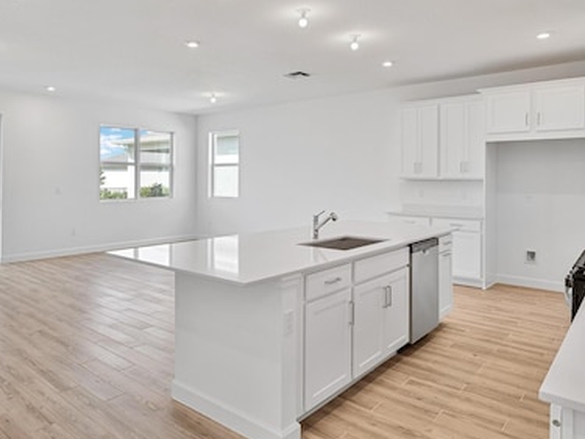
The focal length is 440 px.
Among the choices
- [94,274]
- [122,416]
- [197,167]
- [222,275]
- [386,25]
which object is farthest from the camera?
[197,167]

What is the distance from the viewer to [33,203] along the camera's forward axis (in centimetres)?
661

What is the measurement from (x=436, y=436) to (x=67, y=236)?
21.4ft

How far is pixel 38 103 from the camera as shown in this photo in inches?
257

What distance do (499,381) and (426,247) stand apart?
1067 mm

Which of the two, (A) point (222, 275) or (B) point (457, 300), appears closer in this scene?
(A) point (222, 275)

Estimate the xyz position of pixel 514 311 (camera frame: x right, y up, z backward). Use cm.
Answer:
(216, -89, -497)

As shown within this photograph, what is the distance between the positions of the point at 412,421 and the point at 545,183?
4.22m

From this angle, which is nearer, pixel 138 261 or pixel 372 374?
pixel 138 261

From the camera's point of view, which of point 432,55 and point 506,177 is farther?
point 506,177

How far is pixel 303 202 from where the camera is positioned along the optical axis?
7.83 m

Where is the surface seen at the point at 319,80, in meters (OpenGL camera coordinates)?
(0.34, 1.94, -6.13)

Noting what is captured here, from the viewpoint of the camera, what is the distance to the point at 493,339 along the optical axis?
4117 mm

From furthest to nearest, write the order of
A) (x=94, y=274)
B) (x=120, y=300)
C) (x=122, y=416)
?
1. (x=94, y=274)
2. (x=120, y=300)
3. (x=122, y=416)

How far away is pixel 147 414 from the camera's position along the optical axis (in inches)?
99.9

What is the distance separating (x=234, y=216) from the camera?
8.81 metres

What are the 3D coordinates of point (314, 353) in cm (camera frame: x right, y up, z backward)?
(10, -72, -253)

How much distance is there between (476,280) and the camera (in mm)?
5877

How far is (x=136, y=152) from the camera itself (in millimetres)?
8182

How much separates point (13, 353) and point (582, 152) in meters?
6.15

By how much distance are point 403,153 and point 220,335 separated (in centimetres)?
463

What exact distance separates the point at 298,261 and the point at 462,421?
4.17 ft

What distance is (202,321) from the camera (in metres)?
2.53
